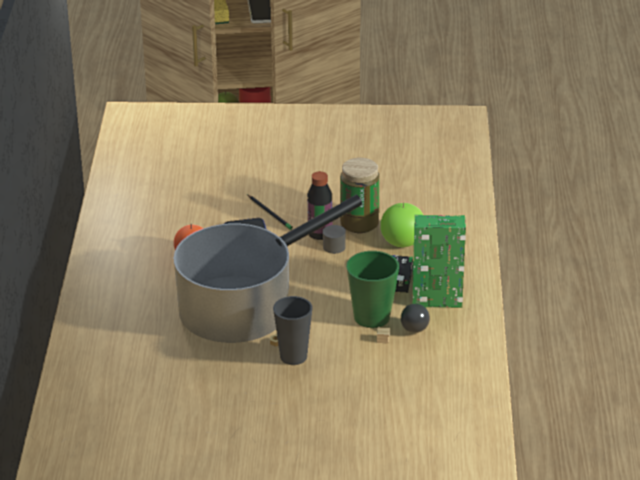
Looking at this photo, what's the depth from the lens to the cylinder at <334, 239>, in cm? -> around 346cm
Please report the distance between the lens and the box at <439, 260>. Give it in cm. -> around 328cm
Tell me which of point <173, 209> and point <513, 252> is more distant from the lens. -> point <513, 252>
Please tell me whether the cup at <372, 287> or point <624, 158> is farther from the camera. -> point <624, 158>
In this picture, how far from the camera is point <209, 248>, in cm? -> around 337cm
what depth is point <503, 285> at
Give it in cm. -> around 468cm
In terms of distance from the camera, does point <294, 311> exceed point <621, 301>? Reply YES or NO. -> NO
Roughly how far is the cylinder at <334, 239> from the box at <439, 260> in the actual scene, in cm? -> around 26cm
